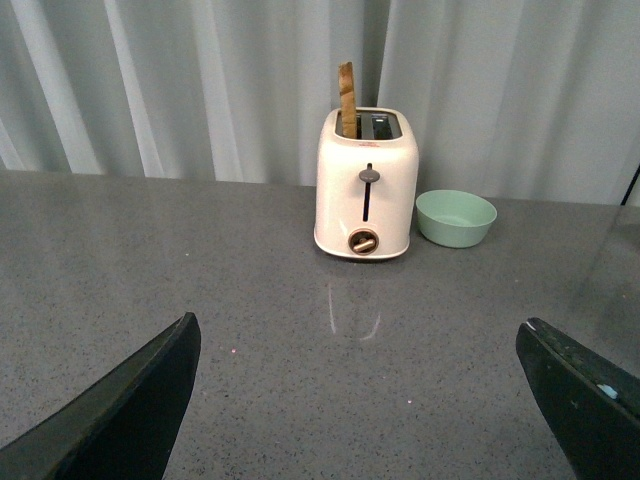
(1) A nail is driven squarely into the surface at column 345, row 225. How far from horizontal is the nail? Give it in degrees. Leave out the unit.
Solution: 1
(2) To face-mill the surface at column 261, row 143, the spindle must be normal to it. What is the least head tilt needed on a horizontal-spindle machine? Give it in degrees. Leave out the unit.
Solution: 2
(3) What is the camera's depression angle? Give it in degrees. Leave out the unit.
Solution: 31
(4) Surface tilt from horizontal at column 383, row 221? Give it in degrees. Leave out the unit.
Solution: 89
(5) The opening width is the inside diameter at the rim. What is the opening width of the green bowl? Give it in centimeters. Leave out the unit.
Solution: 12.4
